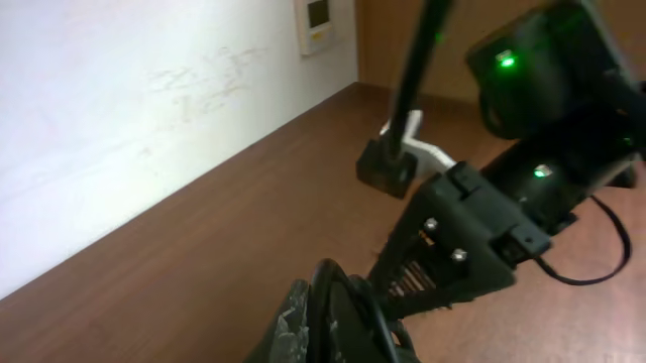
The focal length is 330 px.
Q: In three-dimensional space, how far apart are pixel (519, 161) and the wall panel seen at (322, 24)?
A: Measured in 3D, the distance from pixel (519, 161) to the wall panel seen at (322, 24) is 27.5in.
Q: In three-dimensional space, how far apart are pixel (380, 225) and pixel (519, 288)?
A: Measured in 3D, the distance from pixel (380, 225) to pixel (519, 288) is 7.7in.
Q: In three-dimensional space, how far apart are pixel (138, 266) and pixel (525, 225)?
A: Measured in 3D, the distance from pixel (138, 266) to pixel (525, 225) is 19.5in.
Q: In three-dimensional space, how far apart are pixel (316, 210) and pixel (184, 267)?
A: Measured in 3D, the distance from pixel (316, 210) to pixel (184, 267) is 8.4in.
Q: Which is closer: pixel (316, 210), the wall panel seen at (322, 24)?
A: Weighing pixel (316, 210) against the wall panel seen at (322, 24) for camera distance, the nearer is pixel (316, 210).
